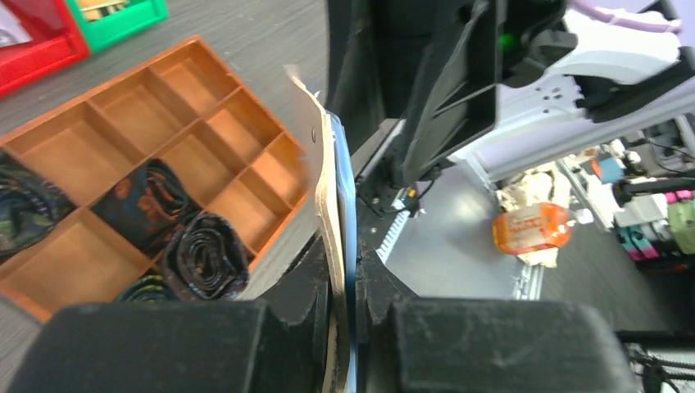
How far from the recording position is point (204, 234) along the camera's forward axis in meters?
0.40

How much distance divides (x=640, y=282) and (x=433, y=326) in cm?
555.2

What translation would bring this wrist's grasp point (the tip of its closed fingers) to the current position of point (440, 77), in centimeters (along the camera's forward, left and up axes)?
(0.9, -4.4, 7.2)

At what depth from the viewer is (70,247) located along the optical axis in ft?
1.17

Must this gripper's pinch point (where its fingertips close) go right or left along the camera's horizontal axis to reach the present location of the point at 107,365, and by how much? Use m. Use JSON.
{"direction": "left", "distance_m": 0.018}

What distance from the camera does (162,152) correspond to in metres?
0.43

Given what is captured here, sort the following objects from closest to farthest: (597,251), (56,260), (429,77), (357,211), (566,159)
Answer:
(429,77) → (56,260) → (357,211) → (566,159) → (597,251)

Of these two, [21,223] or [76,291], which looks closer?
[21,223]

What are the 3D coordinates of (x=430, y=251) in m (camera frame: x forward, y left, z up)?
(0.703, -0.166, -0.105)

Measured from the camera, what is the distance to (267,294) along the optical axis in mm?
86

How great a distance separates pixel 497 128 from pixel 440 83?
406 mm

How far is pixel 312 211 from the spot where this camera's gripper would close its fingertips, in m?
0.41

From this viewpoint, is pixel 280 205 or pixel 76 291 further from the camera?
pixel 280 205

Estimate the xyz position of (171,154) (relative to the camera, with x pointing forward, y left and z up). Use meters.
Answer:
(0.447, 0.222, 0.056)

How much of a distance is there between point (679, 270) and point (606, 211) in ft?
13.46

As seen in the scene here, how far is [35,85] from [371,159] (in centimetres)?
49.4

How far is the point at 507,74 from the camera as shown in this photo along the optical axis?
0.951 feet

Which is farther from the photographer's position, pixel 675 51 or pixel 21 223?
pixel 675 51

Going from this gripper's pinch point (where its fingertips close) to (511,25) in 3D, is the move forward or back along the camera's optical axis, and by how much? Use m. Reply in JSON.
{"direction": "forward", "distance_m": 0.120}

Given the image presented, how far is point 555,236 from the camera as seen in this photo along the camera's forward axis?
2.475 ft

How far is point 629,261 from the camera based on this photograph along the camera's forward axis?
13.864 feet

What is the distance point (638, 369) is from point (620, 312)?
2.015 ft

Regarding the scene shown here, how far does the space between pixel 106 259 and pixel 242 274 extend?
14.1 centimetres

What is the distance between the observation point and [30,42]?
1.255 feet

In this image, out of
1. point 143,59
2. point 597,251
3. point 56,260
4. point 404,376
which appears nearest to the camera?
point 404,376

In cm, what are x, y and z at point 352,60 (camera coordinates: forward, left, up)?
(18.8, -0.3, 7.3)

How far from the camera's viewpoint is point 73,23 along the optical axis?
36.5 centimetres
